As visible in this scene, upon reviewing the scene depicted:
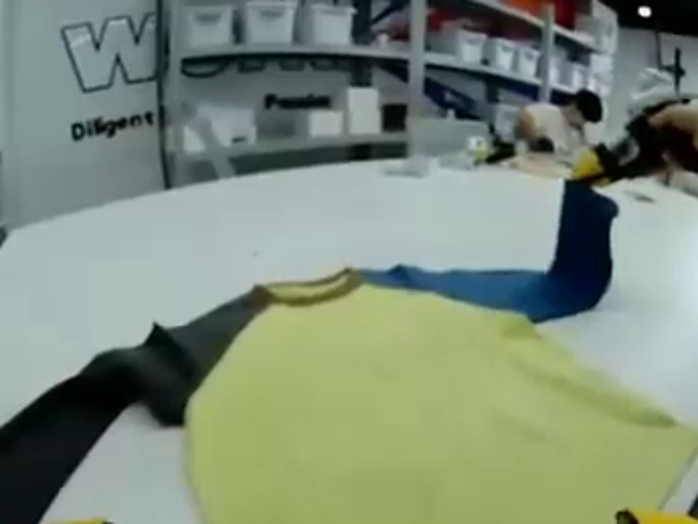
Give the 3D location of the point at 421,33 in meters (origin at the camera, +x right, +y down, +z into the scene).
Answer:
(0.451, -1.493, 2.476)

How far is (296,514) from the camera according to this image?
22.2 cm

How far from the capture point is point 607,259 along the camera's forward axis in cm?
46.8

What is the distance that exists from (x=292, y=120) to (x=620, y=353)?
2841mm

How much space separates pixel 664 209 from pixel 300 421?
132.0 cm

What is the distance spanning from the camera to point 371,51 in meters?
2.333

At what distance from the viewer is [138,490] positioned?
230 mm

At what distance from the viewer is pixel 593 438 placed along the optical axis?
0.271 meters

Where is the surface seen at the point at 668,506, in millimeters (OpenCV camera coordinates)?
(225, 160, 200)

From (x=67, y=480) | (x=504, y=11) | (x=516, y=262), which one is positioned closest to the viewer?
(x=67, y=480)

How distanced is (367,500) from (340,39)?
2.522m

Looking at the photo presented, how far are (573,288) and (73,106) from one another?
2.673m

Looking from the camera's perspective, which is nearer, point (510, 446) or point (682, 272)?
point (510, 446)

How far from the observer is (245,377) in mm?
346

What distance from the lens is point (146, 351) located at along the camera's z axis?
350 millimetres

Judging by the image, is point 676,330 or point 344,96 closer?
point 676,330

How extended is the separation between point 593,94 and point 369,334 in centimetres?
273.8

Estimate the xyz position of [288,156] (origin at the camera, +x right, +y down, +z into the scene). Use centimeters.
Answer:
(-40.4, -71.1, 281.2)

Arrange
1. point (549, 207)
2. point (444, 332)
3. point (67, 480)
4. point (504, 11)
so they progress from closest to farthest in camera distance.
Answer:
point (67, 480), point (444, 332), point (549, 207), point (504, 11)

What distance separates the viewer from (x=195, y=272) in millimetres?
555

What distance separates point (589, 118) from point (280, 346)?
9.049 ft

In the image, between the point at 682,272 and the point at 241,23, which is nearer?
the point at 682,272

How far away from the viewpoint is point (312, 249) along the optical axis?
624mm
